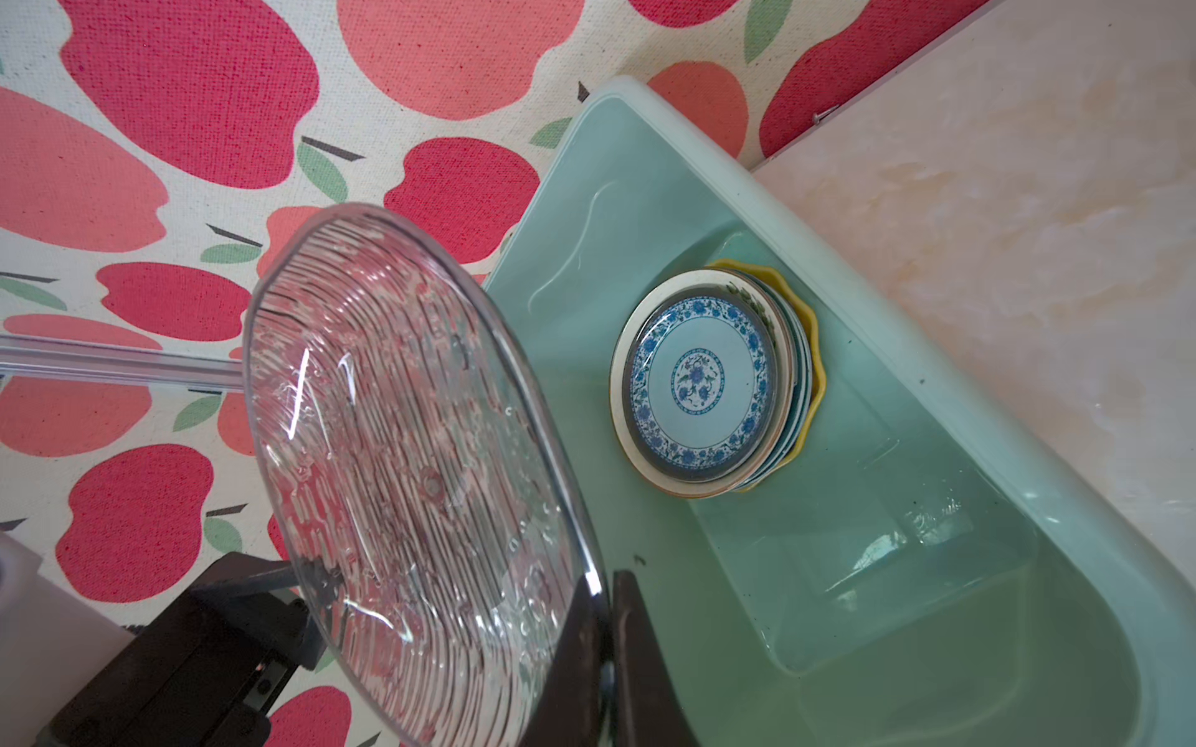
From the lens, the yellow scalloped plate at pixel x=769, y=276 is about 0.349 meters away.
